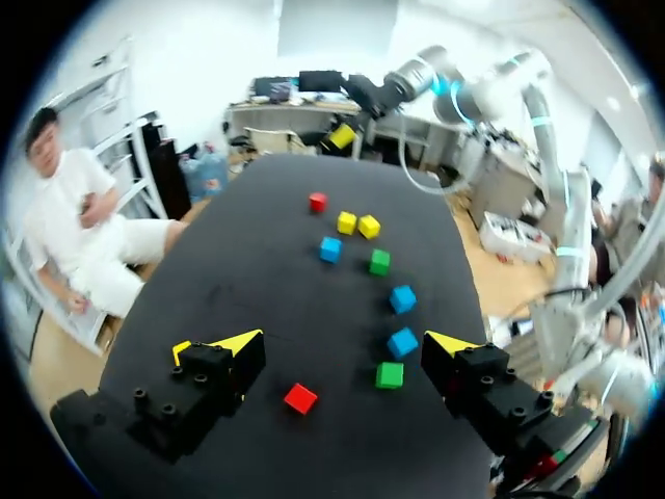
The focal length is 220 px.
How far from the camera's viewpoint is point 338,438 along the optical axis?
8.12 inches

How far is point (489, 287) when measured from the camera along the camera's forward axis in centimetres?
138.2

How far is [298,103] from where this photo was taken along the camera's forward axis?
6.639 ft

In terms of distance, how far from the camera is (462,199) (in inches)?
90.04

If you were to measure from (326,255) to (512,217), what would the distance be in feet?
6.842

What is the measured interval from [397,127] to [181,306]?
9.788ft

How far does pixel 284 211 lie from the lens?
50.8cm

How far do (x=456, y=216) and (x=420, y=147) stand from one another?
3.985 feet

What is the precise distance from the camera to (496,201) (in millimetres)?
1575

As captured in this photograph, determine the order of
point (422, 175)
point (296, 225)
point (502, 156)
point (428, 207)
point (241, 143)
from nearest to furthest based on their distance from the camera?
point (296, 225) → point (428, 207) → point (422, 175) → point (502, 156) → point (241, 143)

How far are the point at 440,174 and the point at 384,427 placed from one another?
110.13 inches

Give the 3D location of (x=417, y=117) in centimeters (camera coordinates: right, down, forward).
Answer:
(84.7, -155.3, 203.7)

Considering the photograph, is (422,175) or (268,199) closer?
(268,199)

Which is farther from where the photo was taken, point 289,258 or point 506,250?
point 506,250

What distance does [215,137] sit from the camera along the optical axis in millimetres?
1945

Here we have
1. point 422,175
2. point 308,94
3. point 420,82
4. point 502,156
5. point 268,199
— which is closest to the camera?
point 420,82

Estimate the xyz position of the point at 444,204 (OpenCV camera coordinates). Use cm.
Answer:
(31.3, -15.5, 61.2)

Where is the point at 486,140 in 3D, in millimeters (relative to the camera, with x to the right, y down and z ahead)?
(1448, -1143, 1629)

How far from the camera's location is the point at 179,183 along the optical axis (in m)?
1.378

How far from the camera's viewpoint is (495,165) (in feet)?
5.014

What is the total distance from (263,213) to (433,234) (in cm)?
41.7

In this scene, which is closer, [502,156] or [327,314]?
[327,314]

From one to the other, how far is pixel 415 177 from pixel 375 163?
157mm
